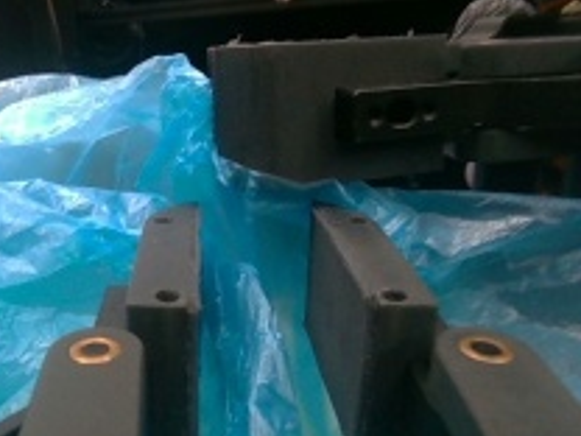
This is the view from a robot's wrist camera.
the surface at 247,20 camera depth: 1.30 m
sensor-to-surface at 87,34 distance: 1.45 m
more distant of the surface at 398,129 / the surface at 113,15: the surface at 113,15
